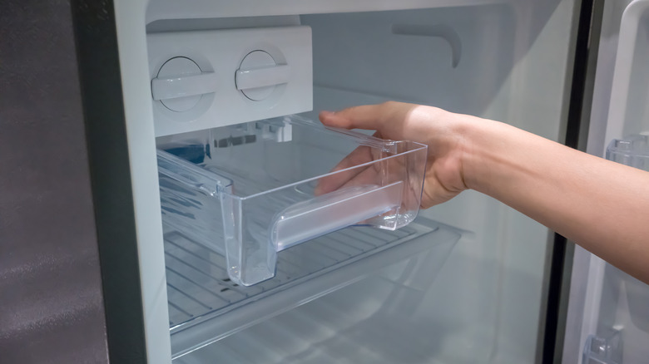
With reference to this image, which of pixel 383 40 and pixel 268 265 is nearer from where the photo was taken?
pixel 268 265

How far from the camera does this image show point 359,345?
3.79 ft

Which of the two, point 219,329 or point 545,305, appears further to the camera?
point 545,305

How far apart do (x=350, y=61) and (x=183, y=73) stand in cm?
54

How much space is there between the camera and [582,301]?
3.24 feet

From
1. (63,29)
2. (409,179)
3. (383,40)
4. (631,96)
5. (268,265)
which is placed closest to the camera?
(63,29)

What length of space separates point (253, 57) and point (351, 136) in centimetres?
17

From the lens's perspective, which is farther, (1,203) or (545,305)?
(545,305)

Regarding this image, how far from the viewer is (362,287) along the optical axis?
1.21 metres

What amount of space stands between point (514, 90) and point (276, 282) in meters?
0.50

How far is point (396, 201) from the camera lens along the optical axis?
2.25 feet

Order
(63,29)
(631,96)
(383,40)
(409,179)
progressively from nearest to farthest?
(63,29) < (409,179) < (631,96) < (383,40)

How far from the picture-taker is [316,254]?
41.6 inches

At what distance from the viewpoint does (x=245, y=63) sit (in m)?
0.62

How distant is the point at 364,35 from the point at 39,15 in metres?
0.72

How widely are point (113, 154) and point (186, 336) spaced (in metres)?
0.33

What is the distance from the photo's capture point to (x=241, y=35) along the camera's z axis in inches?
24.1

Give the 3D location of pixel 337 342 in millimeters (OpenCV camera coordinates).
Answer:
(26, 328, 1148)

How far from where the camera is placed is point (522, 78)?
92cm

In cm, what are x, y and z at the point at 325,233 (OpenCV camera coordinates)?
(0, 6, 62)

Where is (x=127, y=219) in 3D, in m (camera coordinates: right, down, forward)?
(-0.15, 0.03, 0.43)

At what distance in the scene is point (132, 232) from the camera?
0.44 m

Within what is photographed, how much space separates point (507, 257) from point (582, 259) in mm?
123
